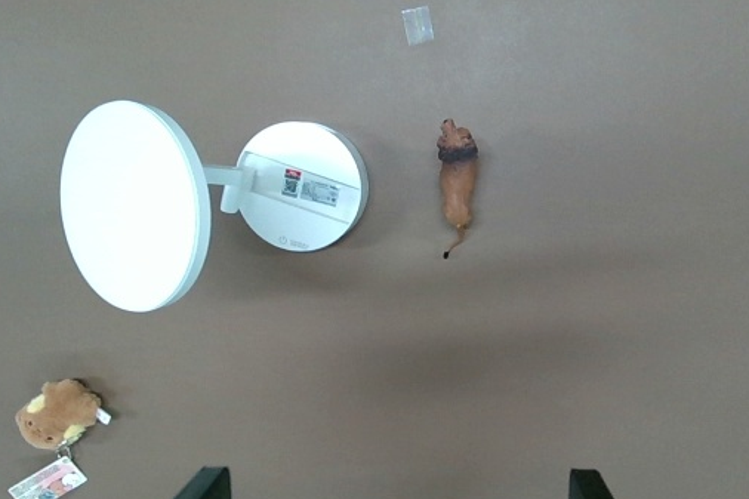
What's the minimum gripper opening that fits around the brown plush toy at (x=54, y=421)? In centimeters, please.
Approx. 7.7 cm

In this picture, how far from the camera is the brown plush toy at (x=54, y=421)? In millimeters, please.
Approx. 590 mm

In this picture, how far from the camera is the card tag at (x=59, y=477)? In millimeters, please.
Approx. 637 mm

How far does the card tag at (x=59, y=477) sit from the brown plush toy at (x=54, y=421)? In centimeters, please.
Approx. 9.3 cm

